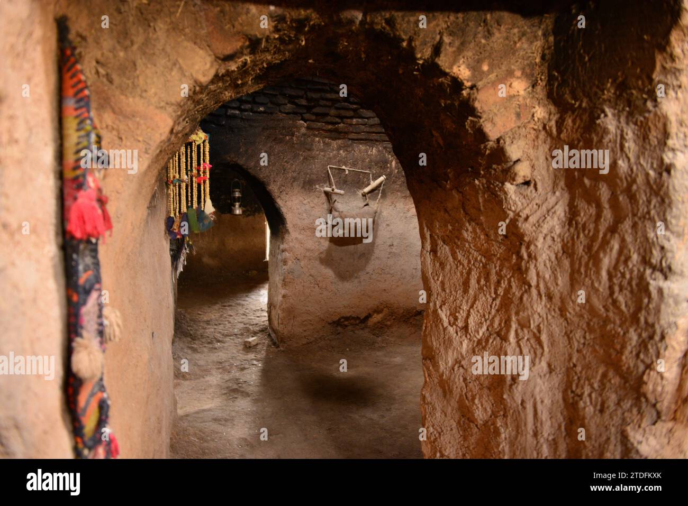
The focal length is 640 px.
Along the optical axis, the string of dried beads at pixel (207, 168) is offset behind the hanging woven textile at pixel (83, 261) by 157 cm.
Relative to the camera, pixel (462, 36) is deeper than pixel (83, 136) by 28 cm.
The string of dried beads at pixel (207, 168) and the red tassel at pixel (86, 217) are 162 cm apart.
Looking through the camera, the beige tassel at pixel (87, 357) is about 162 cm away.
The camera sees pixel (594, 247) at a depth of 193 cm.
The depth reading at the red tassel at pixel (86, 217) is 164 cm.
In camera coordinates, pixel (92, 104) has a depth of 172 cm.
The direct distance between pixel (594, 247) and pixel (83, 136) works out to 148 cm.
